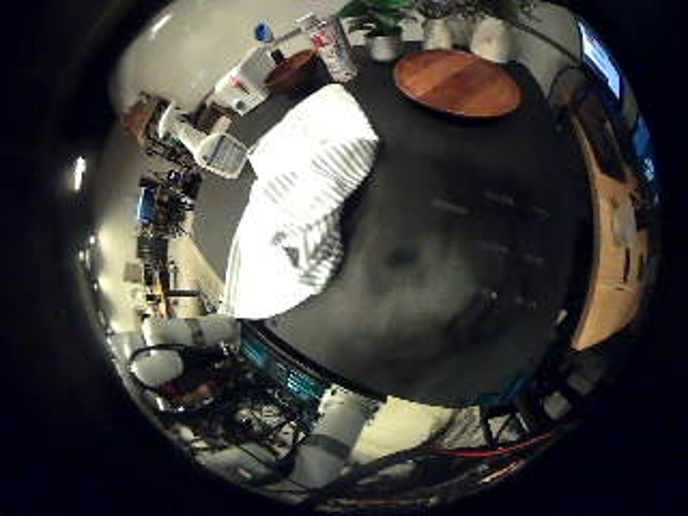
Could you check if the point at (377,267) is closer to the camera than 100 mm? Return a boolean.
false

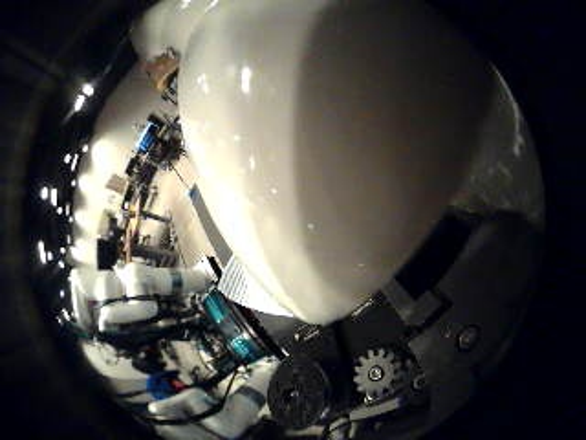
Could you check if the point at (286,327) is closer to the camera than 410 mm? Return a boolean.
true

